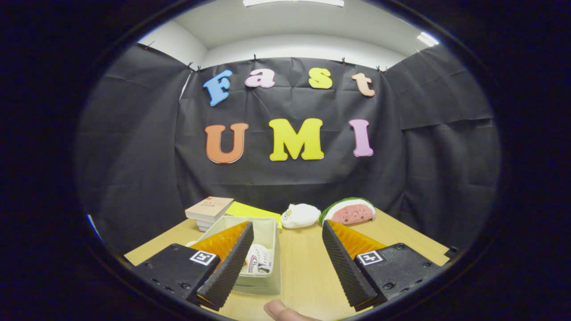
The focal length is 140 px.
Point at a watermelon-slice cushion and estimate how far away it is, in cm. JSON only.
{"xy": [349, 211], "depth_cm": 59.7}
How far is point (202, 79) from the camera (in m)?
0.808
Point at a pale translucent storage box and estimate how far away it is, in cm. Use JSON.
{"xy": [267, 236], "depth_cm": 41.8}
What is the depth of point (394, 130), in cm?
88.1
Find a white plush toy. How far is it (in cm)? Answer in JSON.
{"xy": [300, 215], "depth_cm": 60.2}
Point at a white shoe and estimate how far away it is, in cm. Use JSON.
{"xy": [258, 258], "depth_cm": 33.6}
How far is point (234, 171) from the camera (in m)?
0.872
